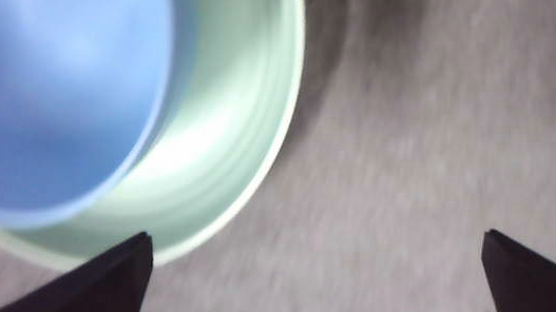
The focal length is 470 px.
1. From the tips of the fingers, how far is it to the bowl near (55,60) in inches?
6.4 in
